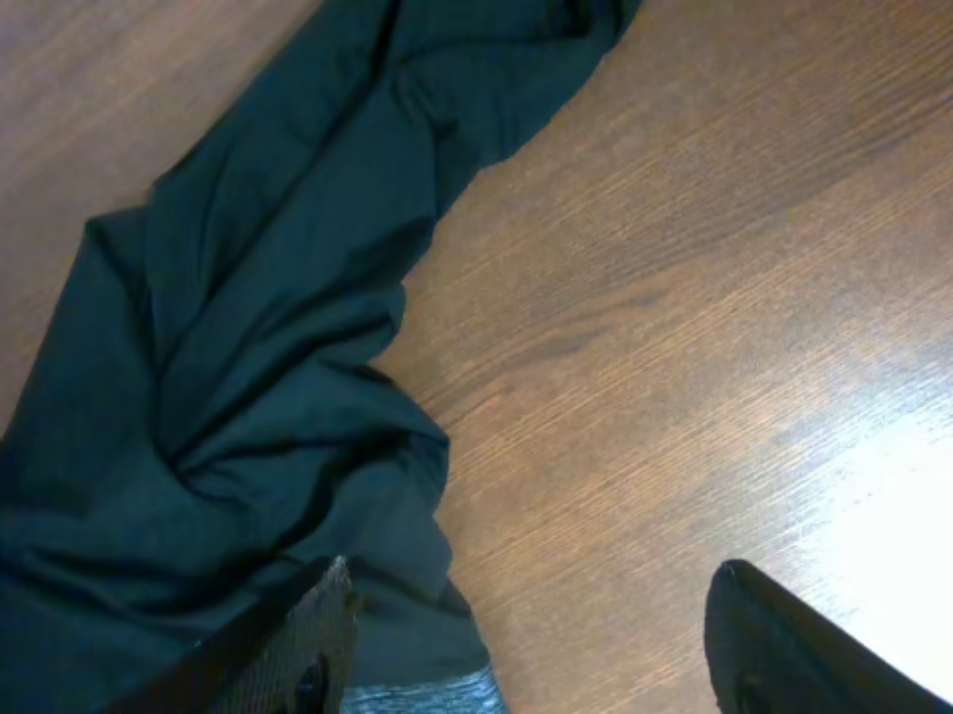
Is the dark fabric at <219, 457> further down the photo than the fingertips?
Nope.
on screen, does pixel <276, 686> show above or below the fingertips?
Below.
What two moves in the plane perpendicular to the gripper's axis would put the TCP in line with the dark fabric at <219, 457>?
Left: 177 millimetres, down: 133 millimetres.
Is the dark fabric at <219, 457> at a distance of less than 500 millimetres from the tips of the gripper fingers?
Yep.
